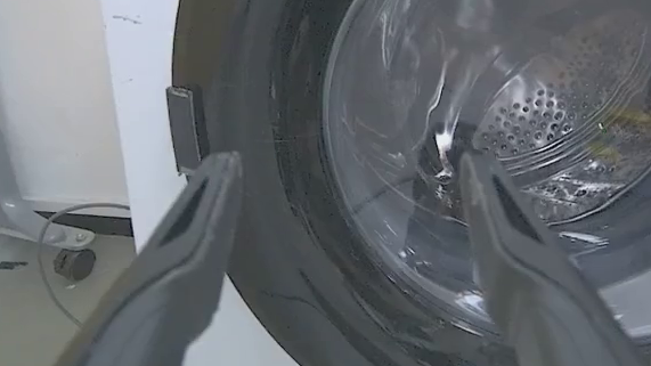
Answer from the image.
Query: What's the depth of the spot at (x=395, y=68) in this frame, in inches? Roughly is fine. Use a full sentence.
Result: In camera coordinates, the spot at (x=395, y=68) has a depth of 16 inches.
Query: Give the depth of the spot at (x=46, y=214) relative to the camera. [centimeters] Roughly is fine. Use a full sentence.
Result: The spot at (x=46, y=214) sits 112 centimeters from the camera.
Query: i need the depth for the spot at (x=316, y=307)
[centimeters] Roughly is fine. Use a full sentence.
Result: Looking through the camera, the spot at (x=316, y=307) is about 42 centimeters away.
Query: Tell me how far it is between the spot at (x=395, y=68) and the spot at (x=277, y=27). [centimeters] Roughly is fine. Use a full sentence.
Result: The Euclidean distance from the spot at (x=395, y=68) to the spot at (x=277, y=27) measures 9 centimeters.
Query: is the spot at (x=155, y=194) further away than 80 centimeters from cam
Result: nope
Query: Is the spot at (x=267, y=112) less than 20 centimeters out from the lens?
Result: nope
